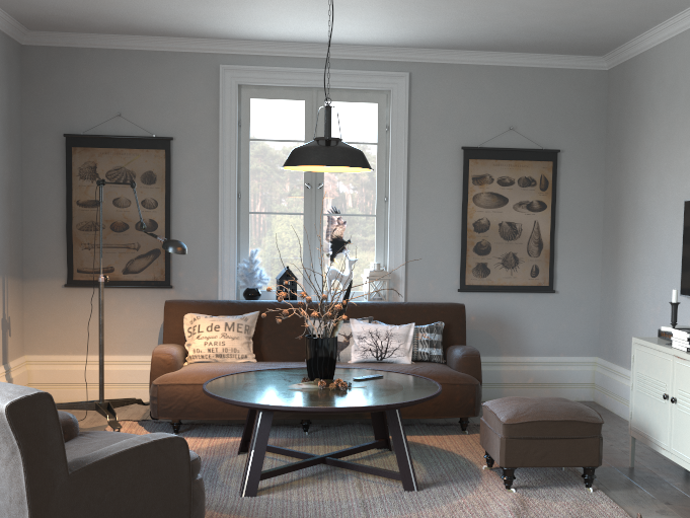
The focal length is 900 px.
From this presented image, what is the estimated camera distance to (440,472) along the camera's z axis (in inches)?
193

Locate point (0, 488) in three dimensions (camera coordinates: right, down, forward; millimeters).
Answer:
(-1134, 757, 3017)

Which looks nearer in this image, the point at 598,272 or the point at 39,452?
the point at 39,452

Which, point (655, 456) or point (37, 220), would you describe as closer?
point (655, 456)

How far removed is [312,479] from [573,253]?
131 inches

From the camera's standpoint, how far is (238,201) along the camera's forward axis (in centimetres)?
702

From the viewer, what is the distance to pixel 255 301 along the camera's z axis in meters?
6.43

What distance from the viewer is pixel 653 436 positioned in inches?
187

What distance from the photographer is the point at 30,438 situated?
2950mm

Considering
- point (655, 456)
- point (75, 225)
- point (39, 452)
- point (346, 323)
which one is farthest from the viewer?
point (75, 225)

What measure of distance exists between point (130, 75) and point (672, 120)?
3921 millimetres

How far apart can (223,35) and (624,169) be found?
10.3 feet

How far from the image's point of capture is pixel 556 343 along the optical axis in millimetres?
7134

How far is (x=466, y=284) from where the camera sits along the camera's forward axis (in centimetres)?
704

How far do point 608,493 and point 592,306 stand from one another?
279 centimetres

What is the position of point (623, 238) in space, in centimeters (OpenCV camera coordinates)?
(210, -15, 666)

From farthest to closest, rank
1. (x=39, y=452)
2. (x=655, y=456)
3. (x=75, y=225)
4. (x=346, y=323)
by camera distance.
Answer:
(x=75, y=225), (x=346, y=323), (x=655, y=456), (x=39, y=452)

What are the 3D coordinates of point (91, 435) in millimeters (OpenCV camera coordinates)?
(-1070, 749, 3859)

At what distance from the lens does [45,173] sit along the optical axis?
6.87 metres

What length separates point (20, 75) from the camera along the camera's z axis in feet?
22.4

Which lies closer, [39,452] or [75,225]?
[39,452]

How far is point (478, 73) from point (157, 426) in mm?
3582

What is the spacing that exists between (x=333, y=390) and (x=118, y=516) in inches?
67.8
